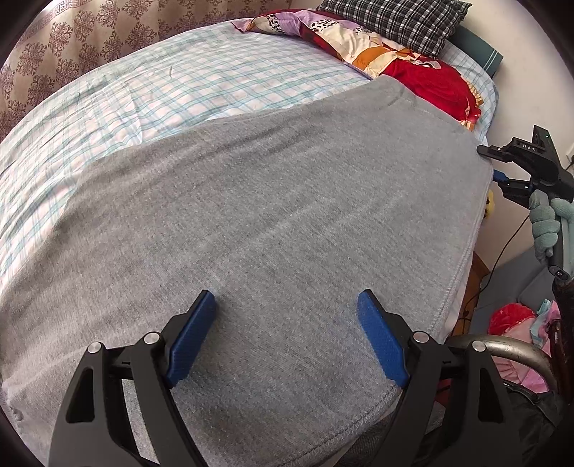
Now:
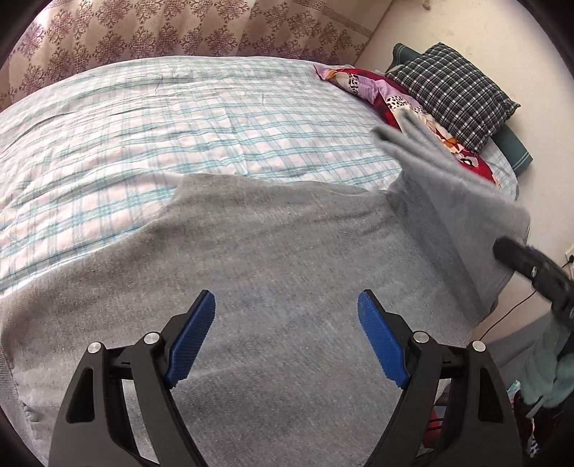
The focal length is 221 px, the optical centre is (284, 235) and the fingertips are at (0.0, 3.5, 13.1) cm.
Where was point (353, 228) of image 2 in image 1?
[252, 150]
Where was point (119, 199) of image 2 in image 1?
[45, 213]
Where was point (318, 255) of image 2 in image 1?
[202, 193]
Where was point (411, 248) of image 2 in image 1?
[346, 156]
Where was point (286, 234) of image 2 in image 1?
[166, 183]
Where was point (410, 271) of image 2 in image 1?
[348, 182]
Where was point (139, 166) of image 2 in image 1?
[57, 178]
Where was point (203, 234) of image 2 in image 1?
[91, 214]
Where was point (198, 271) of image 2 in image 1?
[90, 249]
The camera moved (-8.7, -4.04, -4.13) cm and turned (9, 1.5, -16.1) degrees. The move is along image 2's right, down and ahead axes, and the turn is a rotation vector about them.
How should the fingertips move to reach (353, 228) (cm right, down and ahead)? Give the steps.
Same point in image 1: (252, 150)
Lens distortion: small
With the camera's turn undone = (252, 150) rotated by (-9, -1.5, 16.1) degrees = (267, 181)
Shift in x = 267 − 353 = -86 px
Pixels from centre = 267 − 284 = -17 px
Depth = (focal length × move right − pixels from centre × move ahead) ÷ shift = (221 × (-8.7) − (-17) × (-4.13)) ÷ (-86) = (-1922.7 − 70.21) ÷ (-86) = -1992.91 ÷ (-86) = 23.2 cm
Right of the camera ≈ 7.4 cm
Down from the camera ≈ -0.8 cm
Offset = (right, down, depth) − fingertips = (7.4, -0.8, 23.2) − (0.0, 3.5, 13.1) = (7.4, -4.3, 10.1) cm
Would closing now pinch that exact spot? no
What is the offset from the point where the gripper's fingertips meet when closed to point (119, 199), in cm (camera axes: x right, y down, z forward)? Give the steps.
Same point in image 1: (45, 213)
Lens distortion: too large to triangulate
Depth by eye ≈ 17.0 cm
Right of the camera ≈ -16.1 cm
Down from the camera ≈ -3.6 cm
Offset = (right, down, depth) − fingertips = (-16.1, -3.6, 17.0) − (0.0, 3.5, 13.1) = (-16.1, -7.1, 3.9) cm
Would closing now pinch that exact spot? no
